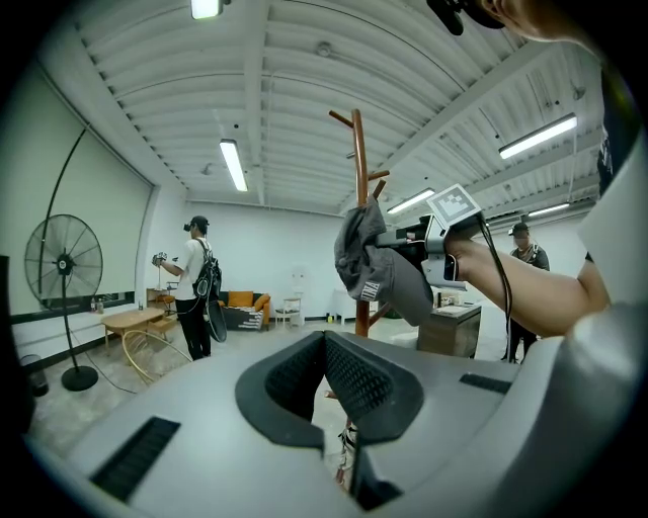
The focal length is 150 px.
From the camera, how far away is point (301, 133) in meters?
2.149

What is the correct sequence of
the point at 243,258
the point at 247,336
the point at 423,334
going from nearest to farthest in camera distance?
1. the point at 423,334
2. the point at 247,336
3. the point at 243,258

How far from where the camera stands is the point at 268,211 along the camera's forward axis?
4.595m

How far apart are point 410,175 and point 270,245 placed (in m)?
4.262

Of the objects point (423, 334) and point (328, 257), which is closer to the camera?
point (423, 334)

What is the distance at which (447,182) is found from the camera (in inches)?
119.79

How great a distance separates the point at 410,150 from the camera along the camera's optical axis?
206.4 cm

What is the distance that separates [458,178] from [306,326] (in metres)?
5.735

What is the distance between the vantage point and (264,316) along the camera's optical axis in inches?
150.29

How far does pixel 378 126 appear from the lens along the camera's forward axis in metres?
1.941

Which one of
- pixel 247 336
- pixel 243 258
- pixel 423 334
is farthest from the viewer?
pixel 243 258

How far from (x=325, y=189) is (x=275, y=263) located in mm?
2635

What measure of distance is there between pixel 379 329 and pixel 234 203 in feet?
19.010

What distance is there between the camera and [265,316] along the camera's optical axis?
3.851 metres

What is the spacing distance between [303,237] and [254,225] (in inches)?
62.36

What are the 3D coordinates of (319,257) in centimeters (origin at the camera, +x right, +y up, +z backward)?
(-20.9, 2.4, -505.8)

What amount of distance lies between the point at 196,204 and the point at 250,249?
228.2 centimetres

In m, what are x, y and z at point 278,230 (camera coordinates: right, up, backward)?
(-1.479, 0.890, -4.672)

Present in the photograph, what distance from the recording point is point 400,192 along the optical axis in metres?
3.828

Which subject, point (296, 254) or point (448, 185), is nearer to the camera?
point (448, 185)

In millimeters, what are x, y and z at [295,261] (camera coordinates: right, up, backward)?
(-970, -106, -4784)

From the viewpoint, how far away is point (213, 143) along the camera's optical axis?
6.856 feet

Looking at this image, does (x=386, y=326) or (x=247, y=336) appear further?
(x=386, y=326)
